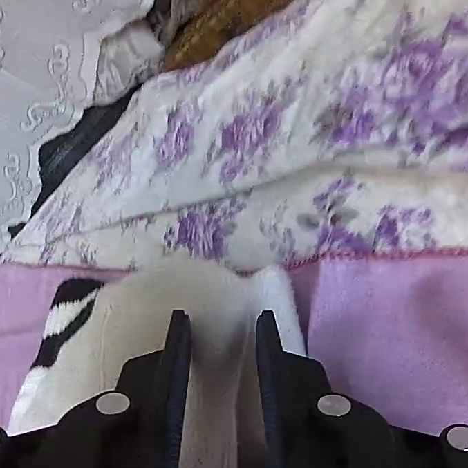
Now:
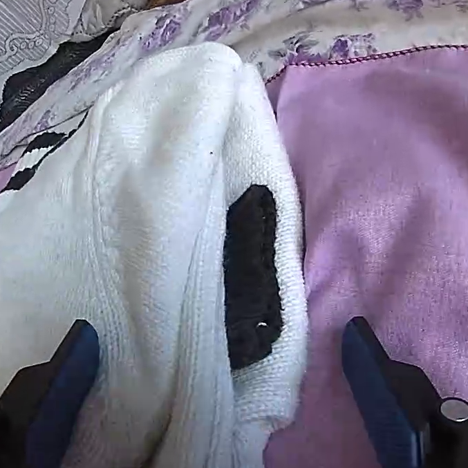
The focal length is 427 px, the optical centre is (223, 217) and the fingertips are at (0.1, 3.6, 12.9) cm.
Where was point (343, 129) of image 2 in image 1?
[390, 390]
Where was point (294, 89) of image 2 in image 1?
[328, 302]
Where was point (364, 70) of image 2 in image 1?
[419, 278]
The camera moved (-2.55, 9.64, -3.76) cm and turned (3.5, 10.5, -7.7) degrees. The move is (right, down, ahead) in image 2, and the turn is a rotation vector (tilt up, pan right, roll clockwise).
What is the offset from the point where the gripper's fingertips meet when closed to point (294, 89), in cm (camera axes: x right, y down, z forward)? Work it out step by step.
In image 1: (328, 302)
Lens distortion: small
Without the rotation = (328, 302) rotated by (-3.5, -10.5, 7.7) degrees = (235, 335)
Parallax in y = 335 - 89 = 246 px
Pixels from centre = 335 - 217 = 118 px
Depth = (focal length · move down - pixels from centre · move ahead) / parallax = (427 · 9.64 - 118 · (-3.76)) / 246 = (4116.28 - (-443.68)) / 246 = 4559.96 / 246 = 18.5 cm
Right of the camera ≈ 3.2 cm
Down from the camera ≈ -5.8 cm
Offset = (right, down, depth) - fingertips = (3.2, -5.8, 18.5) - (0.1, 3.6, 12.9) = (3.1, -9.4, 5.6) cm
Is that point where the fingertips would close? no
